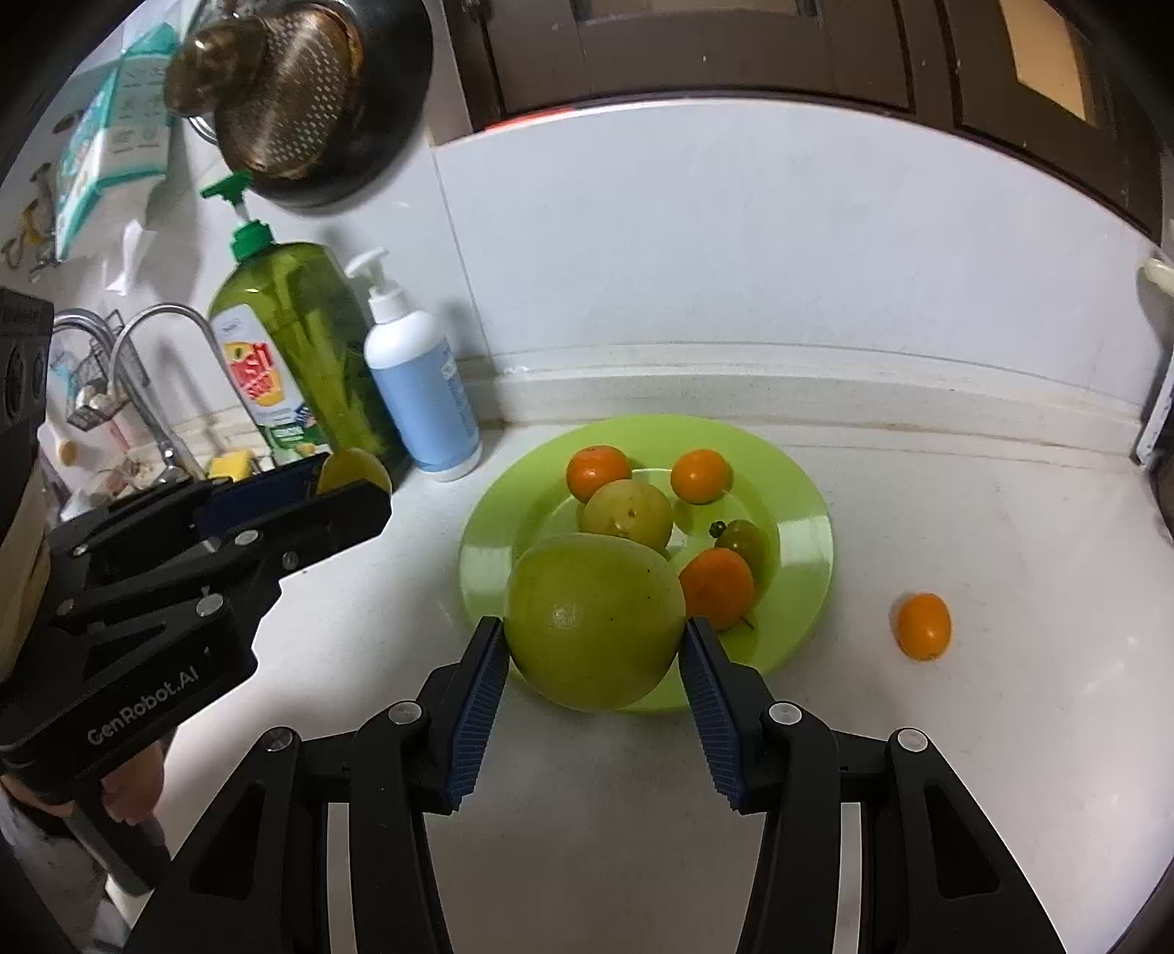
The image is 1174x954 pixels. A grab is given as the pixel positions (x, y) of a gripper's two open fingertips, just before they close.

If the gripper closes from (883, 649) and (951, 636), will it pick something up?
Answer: Yes

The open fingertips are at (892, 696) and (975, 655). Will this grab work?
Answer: No

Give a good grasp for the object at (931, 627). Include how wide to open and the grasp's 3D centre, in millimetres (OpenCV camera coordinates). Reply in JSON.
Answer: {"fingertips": [[900, 578], [938, 702]], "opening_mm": 78, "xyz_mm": [172, 70, 185]}

